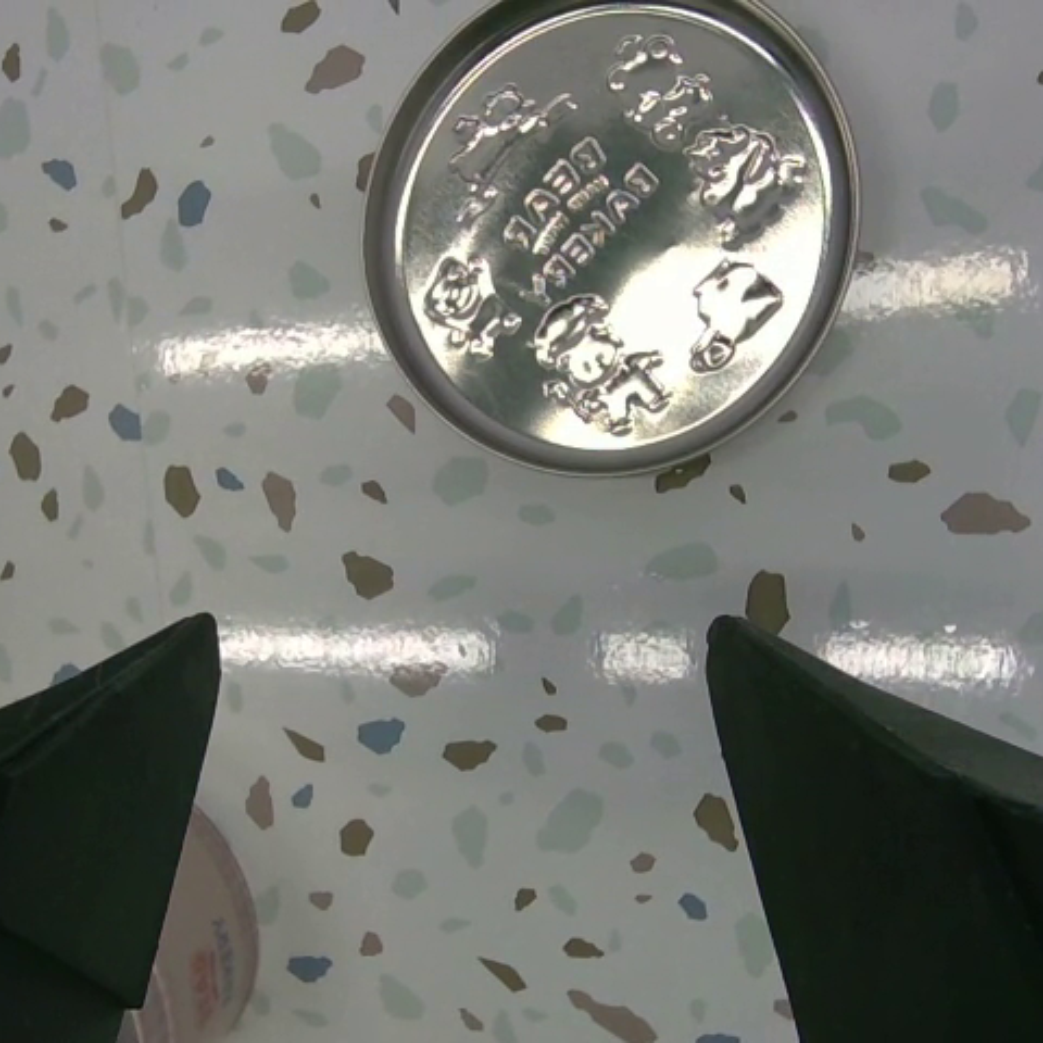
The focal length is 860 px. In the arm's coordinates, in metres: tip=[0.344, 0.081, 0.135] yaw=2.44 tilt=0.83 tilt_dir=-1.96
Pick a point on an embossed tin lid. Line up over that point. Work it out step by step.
Embossed tin lid: pixel (613, 205)
Where the gripper would land: (591, 554)
Gap right in the picture ~ 0.006 m
Gap up in the picture ~ 0.102 m
Picture right, in the arm's axes = (cos(yaw), sin(yaw)) = (cos(2.44), sin(2.44)) = (-0.764, 0.645)
Picture up, in the arm's axes = (-sin(yaw), cos(yaw)) = (-0.645, -0.764)
Move = gap right * picture right + gap up * picture up = 0.006 * (-0.764, 0.645) + 0.102 * (-0.645, -0.764) = (-0.070, -0.074) m
Goal = tip + move = (0.344, 0.081) + (-0.070, -0.074) = (0.274, 0.007) m
Distance to move = sqrt((-0.070)**2 + (-0.074)**2) = 0.102 m
Already lined up (within 0.02 m)? 0.102 >= 0.02, so no
